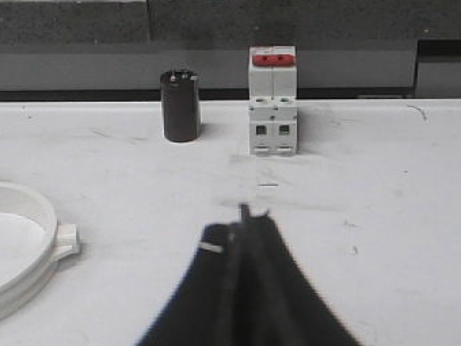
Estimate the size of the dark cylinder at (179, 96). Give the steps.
True span: about 5.7 cm
Edges: (178, 69), (182, 141)
Apparent span = sqrt((182 - 178)^2 + (141 - 69)^2) = 72 px
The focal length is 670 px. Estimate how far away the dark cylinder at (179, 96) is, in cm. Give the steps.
Distance = focal length * true span / apparent span = 670 * 5.7 / 72 = 53.0 cm
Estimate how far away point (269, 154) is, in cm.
50.8
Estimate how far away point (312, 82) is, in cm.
59.6
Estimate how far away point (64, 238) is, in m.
0.407
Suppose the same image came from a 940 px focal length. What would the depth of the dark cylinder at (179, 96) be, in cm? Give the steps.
Distance = focal length * true span / apparent span = 940 * 5.7 / 72 = 74.4 cm
